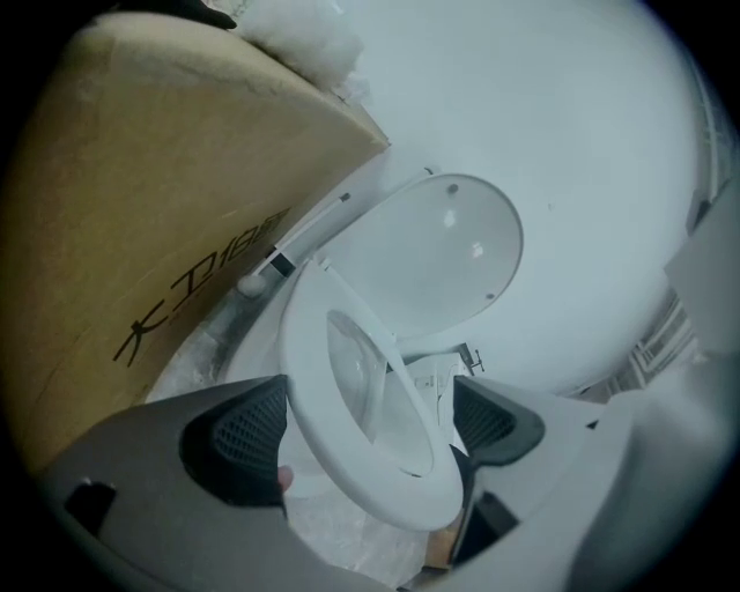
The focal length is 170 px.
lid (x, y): (445, 250)
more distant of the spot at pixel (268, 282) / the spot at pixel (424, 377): spot at pixel (424, 377)
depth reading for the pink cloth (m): Not found
